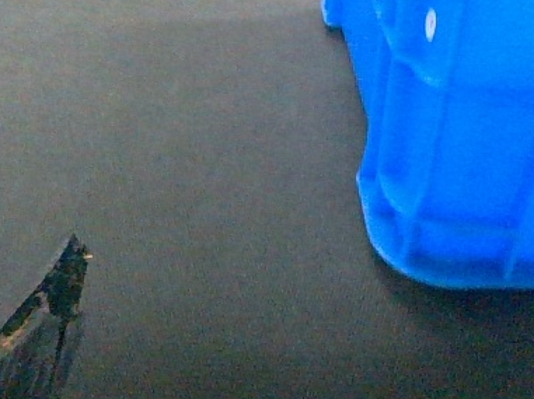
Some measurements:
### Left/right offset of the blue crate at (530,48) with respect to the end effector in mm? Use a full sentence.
Relative to the jaws, the side-to-side position of the blue crate at (530,48) is 69 mm to the right.

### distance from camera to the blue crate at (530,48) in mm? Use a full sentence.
The depth of the blue crate at (530,48) is 172 mm.

